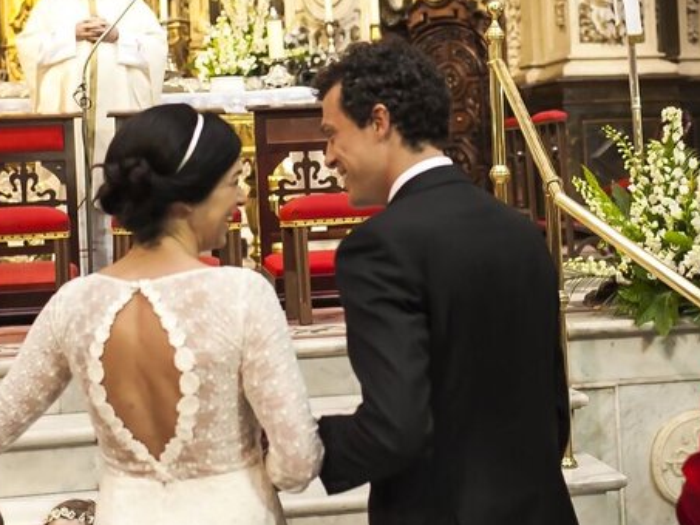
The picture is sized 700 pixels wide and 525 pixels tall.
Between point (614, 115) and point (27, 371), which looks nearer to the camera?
point (27, 371)

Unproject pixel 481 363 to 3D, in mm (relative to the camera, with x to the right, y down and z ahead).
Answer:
(243, 187, 2796)

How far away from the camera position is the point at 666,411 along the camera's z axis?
18.6 ft

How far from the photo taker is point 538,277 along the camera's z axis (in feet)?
9.42

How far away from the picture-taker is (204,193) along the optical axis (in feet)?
9.08

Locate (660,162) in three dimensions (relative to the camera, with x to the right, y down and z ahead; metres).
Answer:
(1.20, -0.38, 5.86)

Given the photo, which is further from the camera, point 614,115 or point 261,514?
point 614,115

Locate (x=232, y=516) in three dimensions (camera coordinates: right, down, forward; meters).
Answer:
(-0.21, 0.46, 2.73)

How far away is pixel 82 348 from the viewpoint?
8.93ft

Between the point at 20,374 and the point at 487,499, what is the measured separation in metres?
0.90

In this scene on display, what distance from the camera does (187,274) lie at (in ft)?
8.89

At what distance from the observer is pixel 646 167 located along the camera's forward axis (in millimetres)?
5938

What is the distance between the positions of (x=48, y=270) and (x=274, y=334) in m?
4.63

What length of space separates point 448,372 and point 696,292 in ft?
8.55

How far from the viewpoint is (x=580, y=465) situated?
5287mm

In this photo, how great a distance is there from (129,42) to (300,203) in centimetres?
220

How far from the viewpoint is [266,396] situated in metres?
2.69

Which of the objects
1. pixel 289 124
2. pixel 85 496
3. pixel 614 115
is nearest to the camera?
pixel 85 496

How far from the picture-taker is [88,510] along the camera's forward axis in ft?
13.9

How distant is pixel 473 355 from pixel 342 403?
2782 millimetres

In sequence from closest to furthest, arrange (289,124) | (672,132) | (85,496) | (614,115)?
(85,496), (672,132), (289,124), (614,115)

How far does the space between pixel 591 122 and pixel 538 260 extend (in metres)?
8.11
